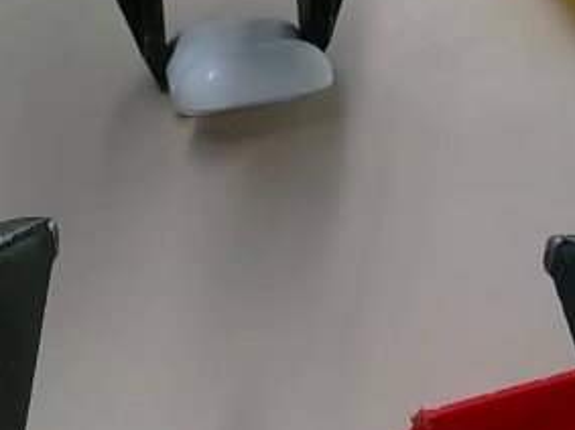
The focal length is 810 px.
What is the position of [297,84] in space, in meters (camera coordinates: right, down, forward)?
(0.003, -0.043, 0.262)

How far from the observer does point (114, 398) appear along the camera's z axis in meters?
0.216

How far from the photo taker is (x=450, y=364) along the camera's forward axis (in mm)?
229

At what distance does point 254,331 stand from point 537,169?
0.112 m

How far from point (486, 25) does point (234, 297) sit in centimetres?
15.3

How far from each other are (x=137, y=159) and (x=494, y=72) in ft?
0.439

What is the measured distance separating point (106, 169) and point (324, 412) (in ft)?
0.345

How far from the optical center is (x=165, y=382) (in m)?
0.219

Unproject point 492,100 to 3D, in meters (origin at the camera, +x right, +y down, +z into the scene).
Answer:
(0.073, -0.041, 0.289)

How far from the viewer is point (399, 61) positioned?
29.7 cm

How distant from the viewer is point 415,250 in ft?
0.822

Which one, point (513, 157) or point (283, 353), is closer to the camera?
point (283, 353)

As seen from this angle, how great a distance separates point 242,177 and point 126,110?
0.049 metres

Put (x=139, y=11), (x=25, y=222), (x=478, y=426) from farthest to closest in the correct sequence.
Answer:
(x=139, y=11)
(x=478, y=426)
(x=25, y=222)

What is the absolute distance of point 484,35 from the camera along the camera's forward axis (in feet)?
1.007

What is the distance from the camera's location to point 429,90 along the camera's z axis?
28.9cm

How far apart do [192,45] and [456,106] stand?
95 mm

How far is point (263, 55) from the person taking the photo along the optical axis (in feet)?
0.865

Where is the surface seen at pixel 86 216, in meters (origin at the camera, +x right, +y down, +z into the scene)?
(-0.063, 0.000, 0.249)

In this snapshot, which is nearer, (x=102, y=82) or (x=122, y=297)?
(x=122, y=297)

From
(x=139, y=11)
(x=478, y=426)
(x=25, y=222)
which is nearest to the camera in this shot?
(x=25, y=222)

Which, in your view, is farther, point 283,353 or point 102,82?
point 102,82

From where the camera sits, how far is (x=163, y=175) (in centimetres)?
26.0
